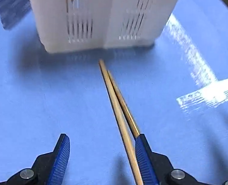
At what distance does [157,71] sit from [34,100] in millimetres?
136

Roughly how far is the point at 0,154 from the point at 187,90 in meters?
0.208

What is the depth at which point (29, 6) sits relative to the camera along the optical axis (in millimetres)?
227

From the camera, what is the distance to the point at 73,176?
0.146 meters

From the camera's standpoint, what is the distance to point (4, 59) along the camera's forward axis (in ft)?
0.606

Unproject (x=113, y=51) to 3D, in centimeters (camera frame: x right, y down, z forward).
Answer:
(0.0, -4.7, 20.9)

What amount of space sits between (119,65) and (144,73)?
28 mm

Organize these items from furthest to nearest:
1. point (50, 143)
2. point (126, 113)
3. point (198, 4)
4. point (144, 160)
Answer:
point (198, 4), point (126, 113), point (50, 143), point (144, 160)

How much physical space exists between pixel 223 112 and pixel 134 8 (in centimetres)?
15.9

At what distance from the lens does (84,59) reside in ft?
0.653

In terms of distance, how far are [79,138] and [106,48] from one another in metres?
0.106

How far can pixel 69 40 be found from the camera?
0.590ft

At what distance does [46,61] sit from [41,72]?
0.047 feet

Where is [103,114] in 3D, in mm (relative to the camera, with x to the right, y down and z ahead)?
(-9, 21, 175)

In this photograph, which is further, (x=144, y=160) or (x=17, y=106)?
(x=17, y=106)

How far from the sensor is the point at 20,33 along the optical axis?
20.4cm

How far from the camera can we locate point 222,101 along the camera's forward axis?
0.204 meters

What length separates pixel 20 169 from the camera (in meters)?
0.140

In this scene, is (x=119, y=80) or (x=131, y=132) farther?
(x=119, y=80)

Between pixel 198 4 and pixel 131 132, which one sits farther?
pixel 198 4

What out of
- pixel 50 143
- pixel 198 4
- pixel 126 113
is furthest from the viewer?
pixel 198 4

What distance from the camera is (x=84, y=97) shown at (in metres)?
0.179

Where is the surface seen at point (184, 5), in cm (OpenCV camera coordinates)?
(12.4, -14.9, 27.9)
